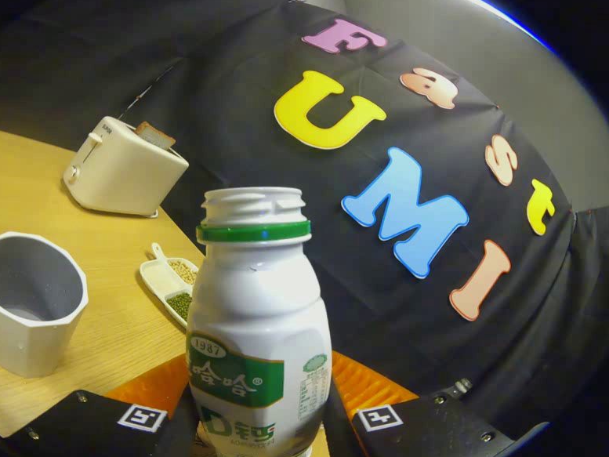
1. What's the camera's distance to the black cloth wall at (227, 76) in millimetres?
782 mm
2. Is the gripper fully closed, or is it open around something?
It is open around a white bottle, with a finger on each side.
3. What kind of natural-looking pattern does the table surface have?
Woodgrain
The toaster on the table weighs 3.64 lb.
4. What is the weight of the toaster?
3.64 lb
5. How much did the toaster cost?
The photo can't show what the toaster cost.
